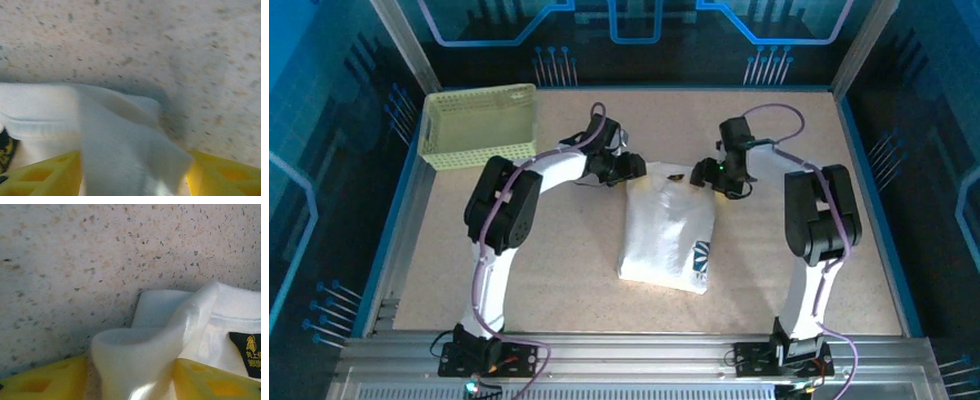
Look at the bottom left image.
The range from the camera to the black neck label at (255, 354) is 13.6 centimeters.
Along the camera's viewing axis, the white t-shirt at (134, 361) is 8.0 centimeters out.
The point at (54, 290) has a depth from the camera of 8.3 centimeters.
